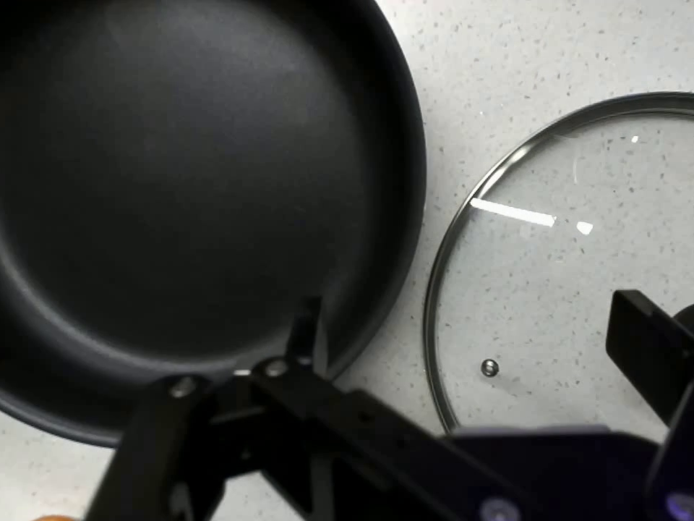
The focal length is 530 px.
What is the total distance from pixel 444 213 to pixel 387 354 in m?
0.09

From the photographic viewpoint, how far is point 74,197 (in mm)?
316

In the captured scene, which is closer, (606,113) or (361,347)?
(361,347)

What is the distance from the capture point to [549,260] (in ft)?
1.04

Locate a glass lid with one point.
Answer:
[574,282]

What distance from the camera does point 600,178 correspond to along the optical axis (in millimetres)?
311

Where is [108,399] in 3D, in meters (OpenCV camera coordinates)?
(-0.135, 0.078, 0.305)

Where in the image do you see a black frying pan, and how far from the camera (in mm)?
(175,181), 314 mm

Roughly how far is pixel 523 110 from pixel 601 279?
4.48 inches

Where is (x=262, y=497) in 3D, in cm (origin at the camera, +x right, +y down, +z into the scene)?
(-5.4, 15.1, 34.0)

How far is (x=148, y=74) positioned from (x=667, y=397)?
300 millimetres

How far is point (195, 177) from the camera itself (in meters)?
0.31

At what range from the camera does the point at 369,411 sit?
0.301 feet

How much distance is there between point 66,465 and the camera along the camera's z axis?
13.42 inches

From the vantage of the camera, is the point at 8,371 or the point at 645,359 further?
the point at 8,371

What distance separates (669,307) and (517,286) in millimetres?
95

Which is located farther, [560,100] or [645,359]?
[560,100]

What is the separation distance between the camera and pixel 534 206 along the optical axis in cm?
31.4

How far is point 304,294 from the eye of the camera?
0.32 m
